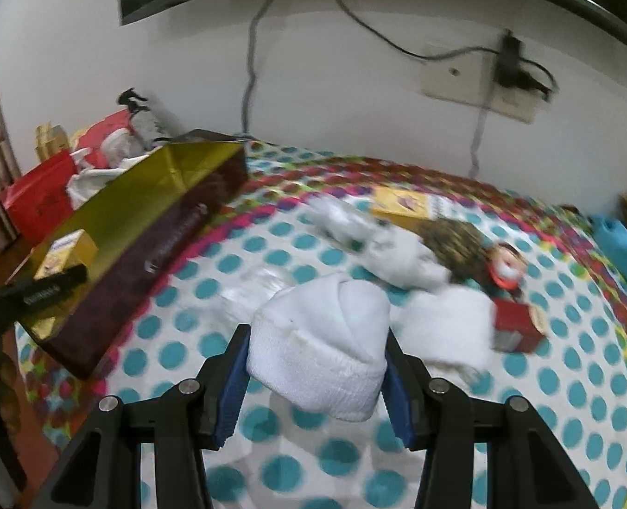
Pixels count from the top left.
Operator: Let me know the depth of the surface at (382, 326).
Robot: The camera is 9.7 cm from the surface at (382, 326).
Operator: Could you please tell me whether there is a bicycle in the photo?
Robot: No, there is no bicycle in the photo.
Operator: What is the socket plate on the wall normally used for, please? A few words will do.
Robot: Supplying power to electrical devices
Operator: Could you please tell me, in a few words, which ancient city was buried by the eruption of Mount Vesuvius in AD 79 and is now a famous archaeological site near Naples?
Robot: Pompeii
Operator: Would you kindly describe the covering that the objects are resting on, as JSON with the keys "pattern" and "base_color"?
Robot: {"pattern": "polka dots", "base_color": "white"}
